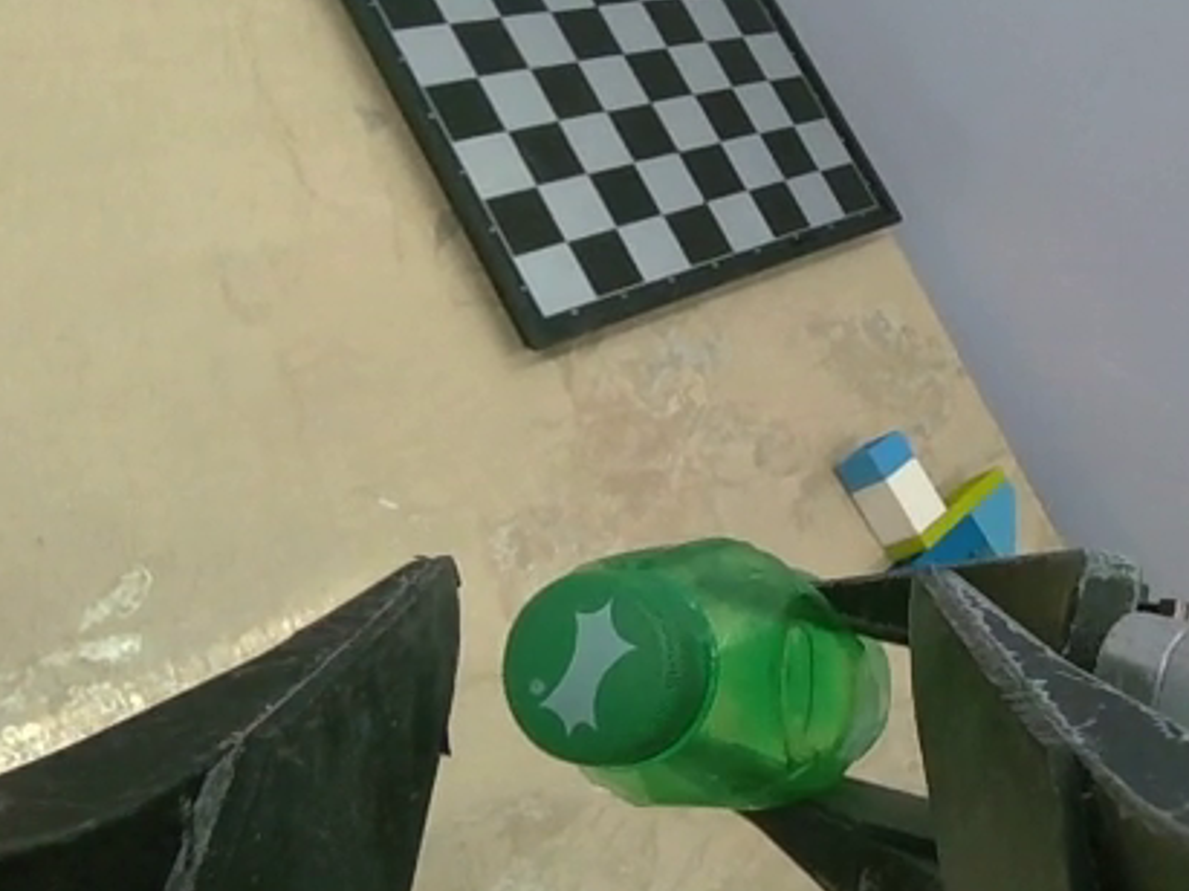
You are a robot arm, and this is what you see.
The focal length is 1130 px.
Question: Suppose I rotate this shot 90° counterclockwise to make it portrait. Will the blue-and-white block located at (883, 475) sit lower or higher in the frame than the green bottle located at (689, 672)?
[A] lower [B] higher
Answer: B

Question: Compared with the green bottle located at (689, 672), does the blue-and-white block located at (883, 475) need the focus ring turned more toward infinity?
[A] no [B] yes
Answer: B

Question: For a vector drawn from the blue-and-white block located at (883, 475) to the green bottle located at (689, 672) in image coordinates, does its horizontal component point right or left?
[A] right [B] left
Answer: B

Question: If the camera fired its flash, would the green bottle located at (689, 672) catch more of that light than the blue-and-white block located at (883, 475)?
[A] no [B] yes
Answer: B

